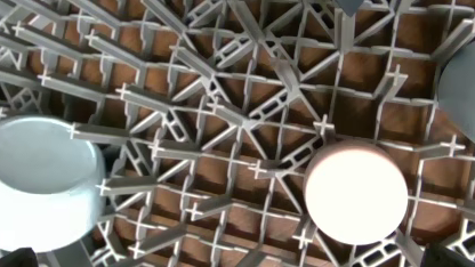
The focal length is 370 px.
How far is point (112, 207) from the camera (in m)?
0.359
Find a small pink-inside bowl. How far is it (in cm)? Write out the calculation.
Pixel: (356, 192)
Edges: (338, 143), (372, 243)
Size in the image = √((372 - 338)² + (243 - 143)²) = 106 px
Actual size ≈ 6.1 cm
Distance from the camera = focal length × actual size / size in the image = 370 × 6.1 / 106 = 21.3 cm
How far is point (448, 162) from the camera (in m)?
0.292
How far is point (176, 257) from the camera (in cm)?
34.0
